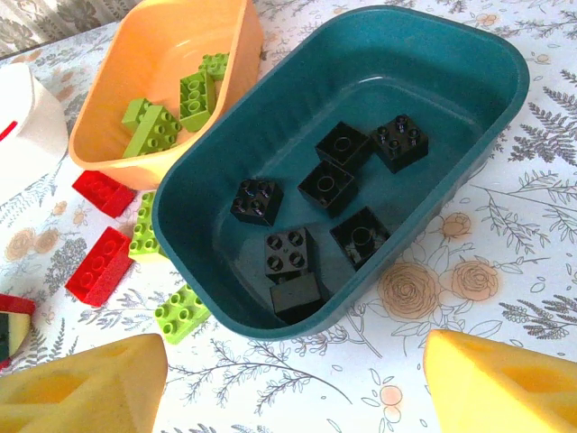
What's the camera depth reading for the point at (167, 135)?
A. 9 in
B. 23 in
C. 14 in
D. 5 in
C. 14 in
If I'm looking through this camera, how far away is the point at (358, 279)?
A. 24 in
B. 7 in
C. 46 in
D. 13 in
B. 7 in
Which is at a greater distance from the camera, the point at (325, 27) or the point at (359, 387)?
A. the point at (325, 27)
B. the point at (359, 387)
A. the point at (325, 27)
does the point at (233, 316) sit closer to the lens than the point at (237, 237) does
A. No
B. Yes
B. Yes
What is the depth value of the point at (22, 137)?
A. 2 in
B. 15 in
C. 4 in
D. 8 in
B. 15 in
